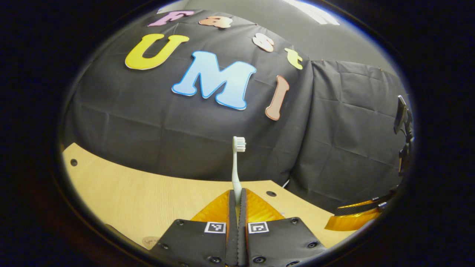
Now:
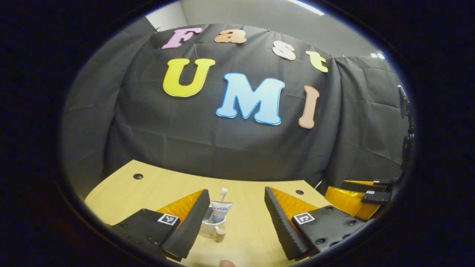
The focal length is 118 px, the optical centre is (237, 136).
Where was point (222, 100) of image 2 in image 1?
[182, 76]
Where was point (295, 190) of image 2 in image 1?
[266, 191]
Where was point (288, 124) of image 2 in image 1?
[254, 110]
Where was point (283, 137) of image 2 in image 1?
[247, 125]
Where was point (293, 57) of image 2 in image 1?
[270, 49]
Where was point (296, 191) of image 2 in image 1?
[267, 192]
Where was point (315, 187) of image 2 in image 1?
[283, 186]
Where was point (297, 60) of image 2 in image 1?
[273, 53]
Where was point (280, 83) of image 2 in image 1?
[251, 68]
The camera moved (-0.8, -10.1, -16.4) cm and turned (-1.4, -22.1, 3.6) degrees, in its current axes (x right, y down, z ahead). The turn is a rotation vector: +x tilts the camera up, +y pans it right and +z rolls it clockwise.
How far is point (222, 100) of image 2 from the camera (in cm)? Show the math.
In image 1: (182, 76)
Lens distortion: too large to triangulate
Depth by eye ≈ 72.9 cm
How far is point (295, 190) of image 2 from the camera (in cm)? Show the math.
In image 1: (266, 191)
Lens distortion: too large to triangulate
Depth by eye ≈ 64.6 cm
